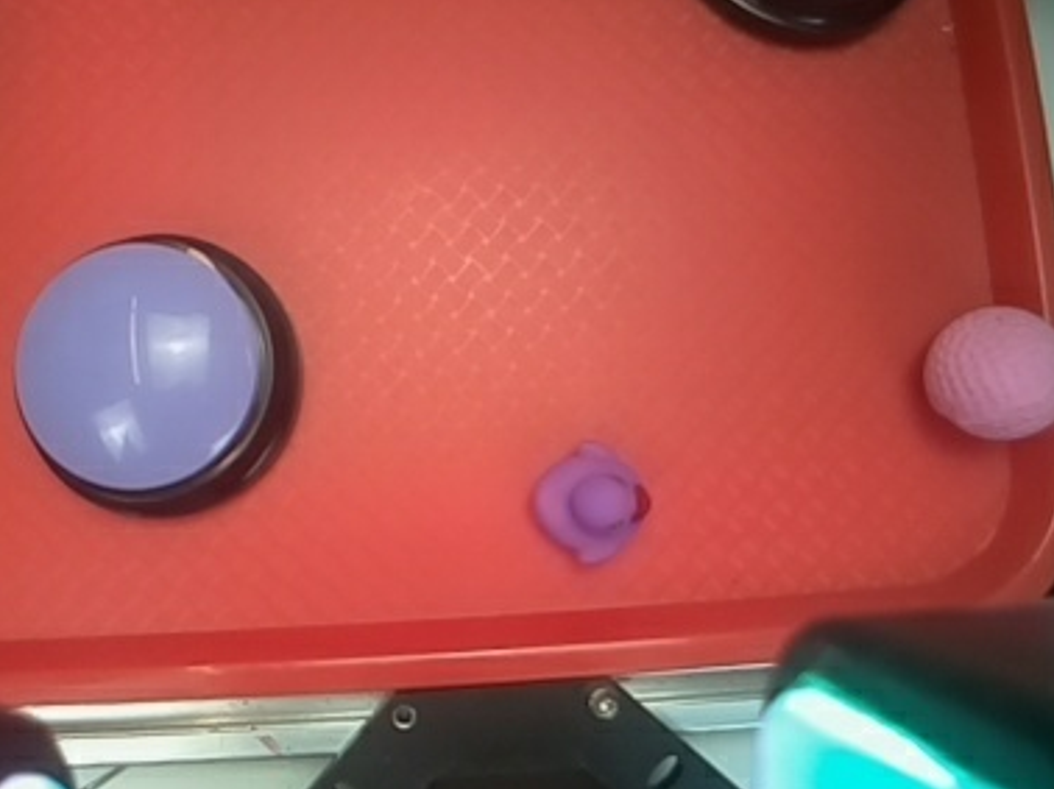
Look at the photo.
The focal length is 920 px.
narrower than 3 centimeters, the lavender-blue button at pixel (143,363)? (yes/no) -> No.
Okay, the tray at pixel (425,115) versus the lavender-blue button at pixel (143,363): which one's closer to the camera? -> The lavender-blue button.
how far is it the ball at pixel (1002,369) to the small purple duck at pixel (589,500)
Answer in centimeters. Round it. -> ~12 centimeters.
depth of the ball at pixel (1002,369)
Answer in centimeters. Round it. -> ~26 centimeters.
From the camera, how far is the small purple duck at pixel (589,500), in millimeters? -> ~264 millimeters.
